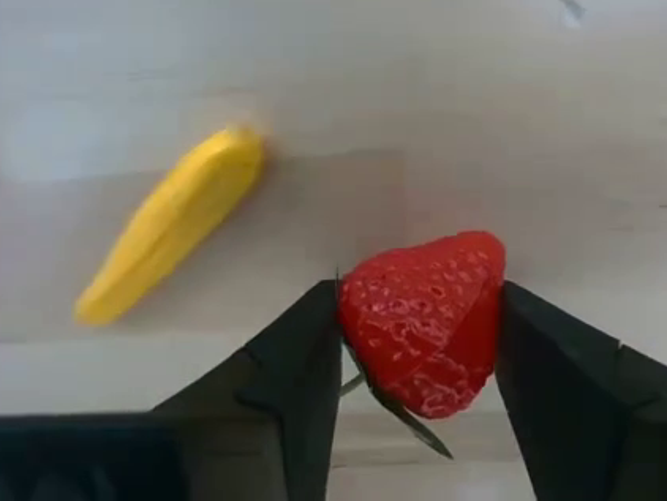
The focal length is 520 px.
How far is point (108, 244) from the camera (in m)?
0.121
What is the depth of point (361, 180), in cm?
11.0
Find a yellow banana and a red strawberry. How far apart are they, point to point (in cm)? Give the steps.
Yellow banana: at (203, 187), depth ≈ 10.4 cm
Red strawberry: at (421, 294), depth ≈ 9.5 cm
Offset across the image ≈ 4.8 cm
Depth offset = 10.4 − 9.5 = 0.9 cm
Distance = √(offset across the image² + depth offset²) = √(4.8² + 0.9²) = 4.9 cm
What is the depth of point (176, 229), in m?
0.109
